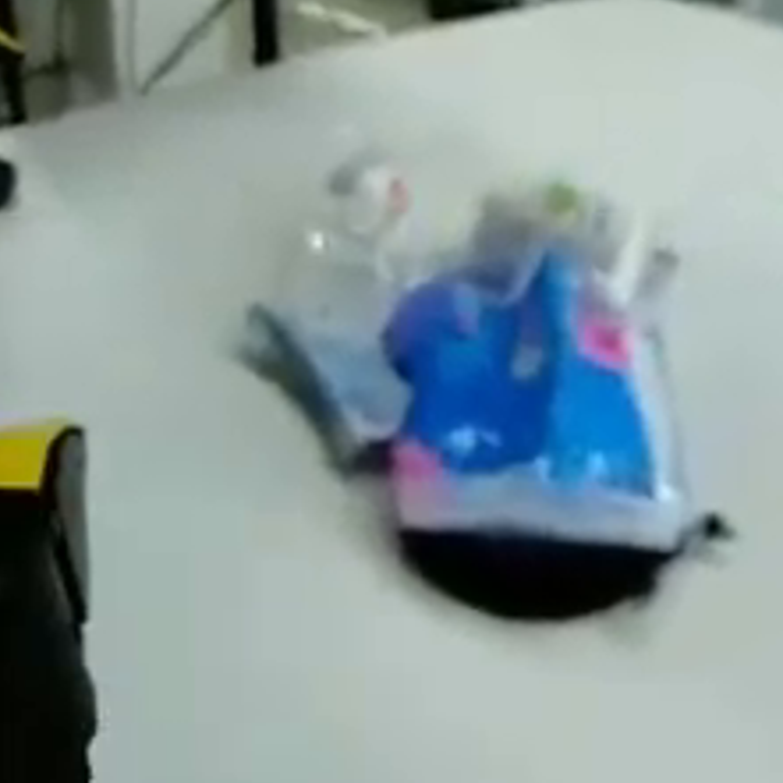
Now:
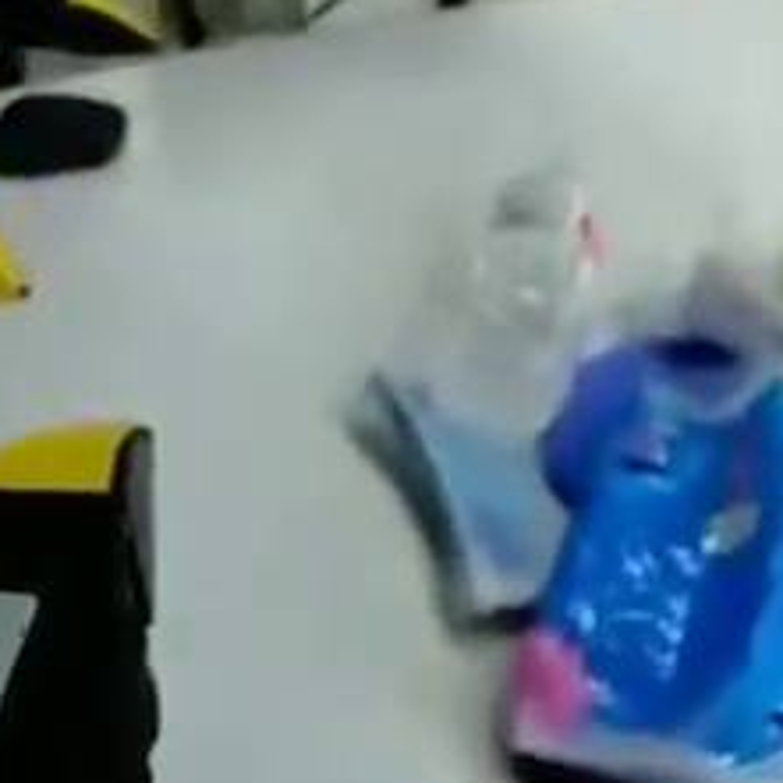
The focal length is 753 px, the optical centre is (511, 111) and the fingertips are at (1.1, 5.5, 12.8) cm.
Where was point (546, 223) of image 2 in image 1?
[362, 192]
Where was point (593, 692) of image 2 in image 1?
[448, 476]
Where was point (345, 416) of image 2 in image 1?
[229, 347]
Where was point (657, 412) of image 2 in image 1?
[464, 302]
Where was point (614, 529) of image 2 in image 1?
[446, 379]
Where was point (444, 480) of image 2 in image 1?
[319, 366]
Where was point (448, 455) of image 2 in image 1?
[318, 352]
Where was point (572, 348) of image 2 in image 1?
[398, 281]
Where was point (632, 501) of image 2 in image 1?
[456, 359]
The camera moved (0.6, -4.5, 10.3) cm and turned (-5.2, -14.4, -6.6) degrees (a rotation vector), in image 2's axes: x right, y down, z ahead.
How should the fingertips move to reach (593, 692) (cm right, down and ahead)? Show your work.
In image 1: (448, 476)
Lens distortion: too large to triangulate
Estimated depth ≈ 15.2 cm
Right of the camera ≈ 2.1 cm
Down from the camera ≈ 15.1 cm
Offset = (right, down, depth) - fingertips = (2.1, 15.1, 15.2) - (1.1, 5.5, 12.8) = (1.0, 9.6, 2.4) cm
Between the fingers? no
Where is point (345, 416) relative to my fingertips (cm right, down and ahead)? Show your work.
In image 1: (229, 347)
Lens distortion: noticeable, but triangulation still works here
Corrected for the turn = (229, 347) rotated by (5.2, 14.4, 6.6) degrees = (415, 241)
Shift in y = 241 - 416 = -175 px
Pixels from centre = 241 - 111 = 130 px
Depth = (focal length × move down - pixels from centre × move ahead) / shift = (753 × (-4.5) - 130 × 10.3) / (-175) = (-3388.5 - 1339) / (-175) = -4727.5 / (-175) = 27.0 cm
Right of the camera ≈ -6.4 cm
Down from the camera ≈ 11.8 cm
Offset = (right, down, depth) - fingertips = (-6.4, 11.8, 27.0) - (1.1, 5.5, 12.8) = (-7.5, 6.3, 14.2) cm
Between the fingers? no
